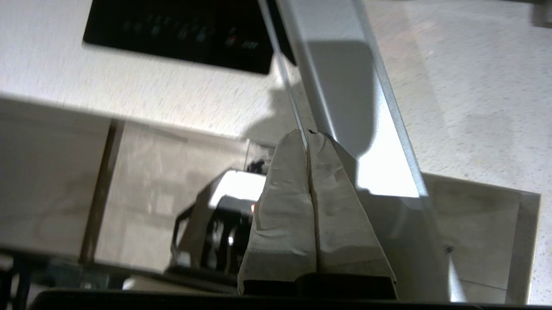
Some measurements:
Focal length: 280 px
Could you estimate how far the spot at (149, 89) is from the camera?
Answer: It's about 0.429 m away.
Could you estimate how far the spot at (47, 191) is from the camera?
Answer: It's about 1.018 m away.
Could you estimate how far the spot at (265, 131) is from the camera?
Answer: It's about 0.407 m away.
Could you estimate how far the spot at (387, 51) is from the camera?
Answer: It's about 0.396 m away.
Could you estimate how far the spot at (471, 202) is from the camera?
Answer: It's about 0.390 m away.
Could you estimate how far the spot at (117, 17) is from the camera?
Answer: It's about 0.439 m away.
